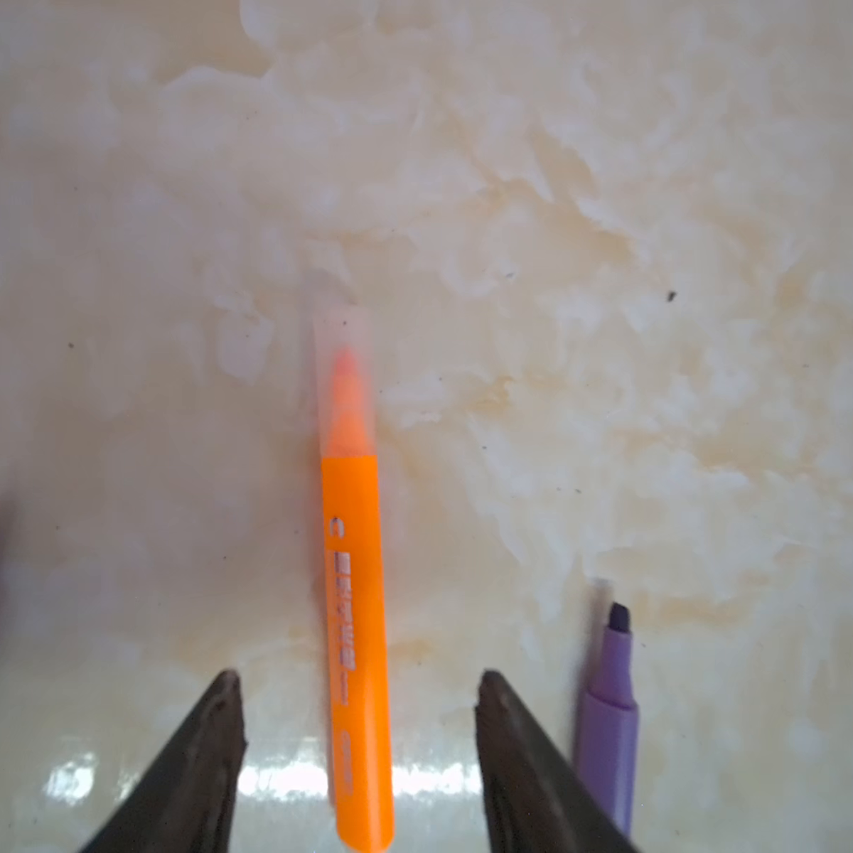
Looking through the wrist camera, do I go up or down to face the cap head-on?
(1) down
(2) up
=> (2) up
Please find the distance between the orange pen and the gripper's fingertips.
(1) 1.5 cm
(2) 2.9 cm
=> (2) 2.9 cm
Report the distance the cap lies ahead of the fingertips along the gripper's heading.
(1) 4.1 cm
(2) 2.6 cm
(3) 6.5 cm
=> (3) 6.5 cm
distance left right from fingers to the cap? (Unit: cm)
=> 0.3 cm to the left
